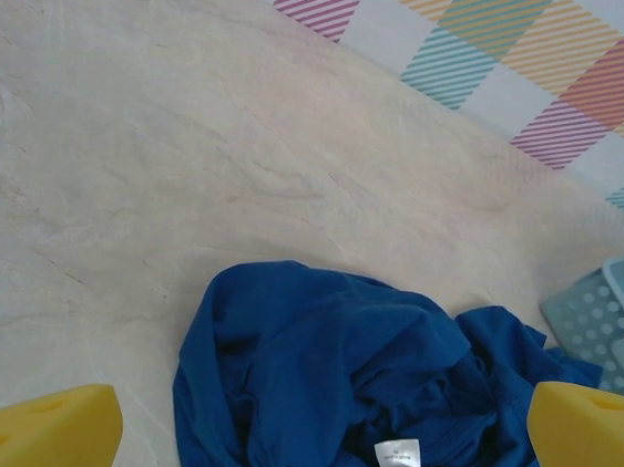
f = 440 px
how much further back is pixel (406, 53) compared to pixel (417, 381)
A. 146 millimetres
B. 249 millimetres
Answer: B
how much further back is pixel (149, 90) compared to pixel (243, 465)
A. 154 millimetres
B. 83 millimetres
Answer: A
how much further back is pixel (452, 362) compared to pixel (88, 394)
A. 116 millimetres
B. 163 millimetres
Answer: B
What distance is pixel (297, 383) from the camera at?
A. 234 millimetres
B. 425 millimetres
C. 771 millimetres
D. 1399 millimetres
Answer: A
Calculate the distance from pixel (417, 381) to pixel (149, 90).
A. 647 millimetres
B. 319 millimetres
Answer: B
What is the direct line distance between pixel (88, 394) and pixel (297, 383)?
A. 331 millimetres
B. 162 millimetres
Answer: B
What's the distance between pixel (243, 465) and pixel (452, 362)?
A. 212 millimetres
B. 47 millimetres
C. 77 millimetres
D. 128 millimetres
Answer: D
